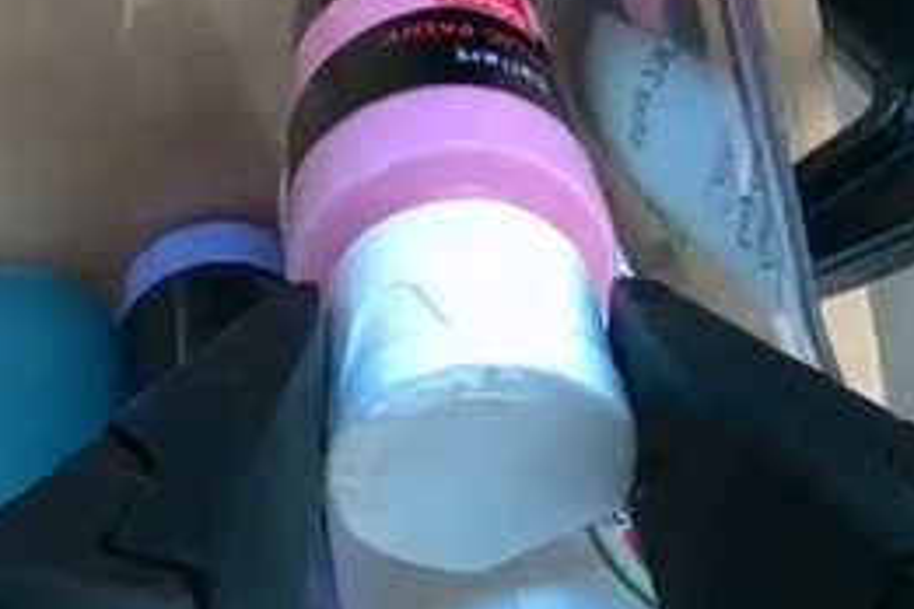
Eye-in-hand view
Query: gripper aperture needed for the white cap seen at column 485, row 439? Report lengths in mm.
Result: I'd estimate 22 millimeters.
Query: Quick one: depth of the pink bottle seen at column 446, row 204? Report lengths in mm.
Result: 99 millimeters.
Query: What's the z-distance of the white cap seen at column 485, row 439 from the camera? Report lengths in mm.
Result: Maybe 88 millimeters.
